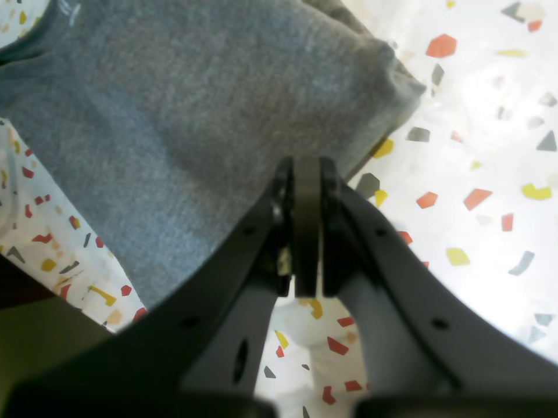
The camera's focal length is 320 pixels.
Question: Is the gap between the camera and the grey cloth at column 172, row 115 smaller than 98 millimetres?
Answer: no

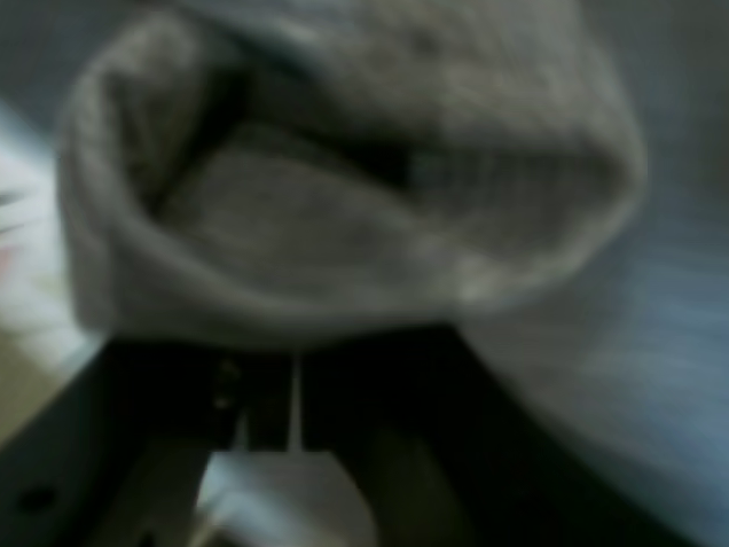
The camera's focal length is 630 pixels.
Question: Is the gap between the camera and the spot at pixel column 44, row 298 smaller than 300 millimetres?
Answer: yes

